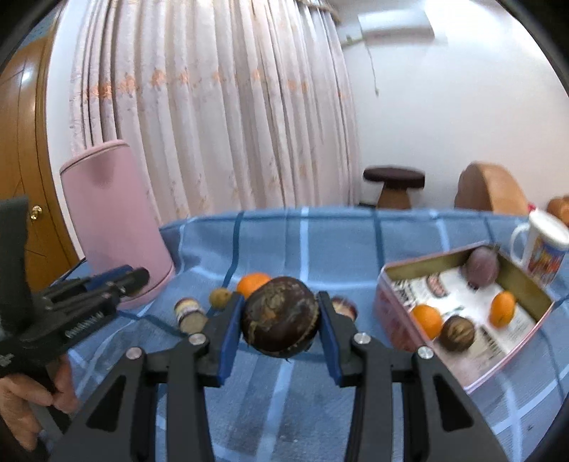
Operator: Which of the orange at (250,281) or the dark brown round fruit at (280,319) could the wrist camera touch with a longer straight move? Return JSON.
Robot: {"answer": "the orange"}
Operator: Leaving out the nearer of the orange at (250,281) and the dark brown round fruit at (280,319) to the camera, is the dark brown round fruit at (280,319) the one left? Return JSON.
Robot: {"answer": "no"}
